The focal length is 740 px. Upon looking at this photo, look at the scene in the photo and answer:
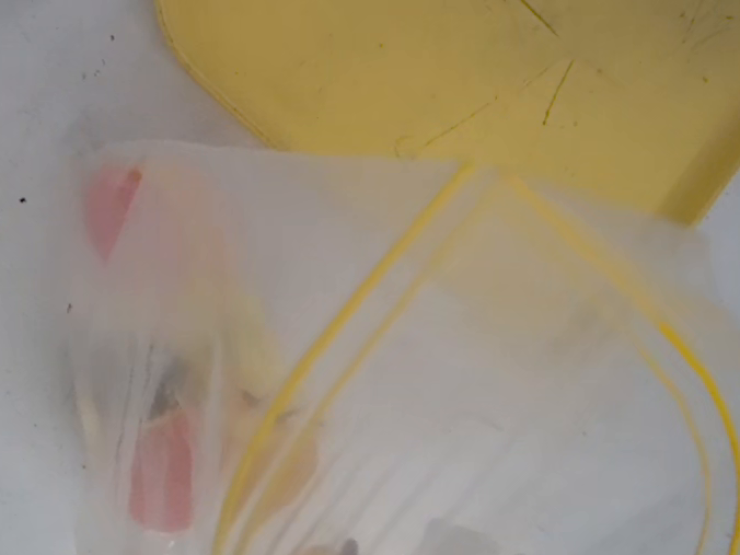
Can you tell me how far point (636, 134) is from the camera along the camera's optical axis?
1.049ft

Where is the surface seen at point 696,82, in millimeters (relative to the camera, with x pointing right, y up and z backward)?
(122, 70, -327)

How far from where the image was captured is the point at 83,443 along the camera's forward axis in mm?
245

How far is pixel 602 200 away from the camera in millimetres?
318

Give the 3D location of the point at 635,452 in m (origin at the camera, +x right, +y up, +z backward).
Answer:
(0.109, -0.072, -0.346)

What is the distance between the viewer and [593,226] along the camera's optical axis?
320 mm

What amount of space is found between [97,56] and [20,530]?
15.8 cm

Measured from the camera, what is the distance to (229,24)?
24.9cm

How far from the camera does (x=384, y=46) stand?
273 millimetres

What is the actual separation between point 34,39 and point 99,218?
58 millimetres

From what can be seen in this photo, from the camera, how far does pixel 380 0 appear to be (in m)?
0.27

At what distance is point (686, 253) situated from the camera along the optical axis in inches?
13.37

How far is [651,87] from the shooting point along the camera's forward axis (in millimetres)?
320

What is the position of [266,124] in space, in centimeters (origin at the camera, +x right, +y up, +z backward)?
(-3.7, 4.9, -25.8)
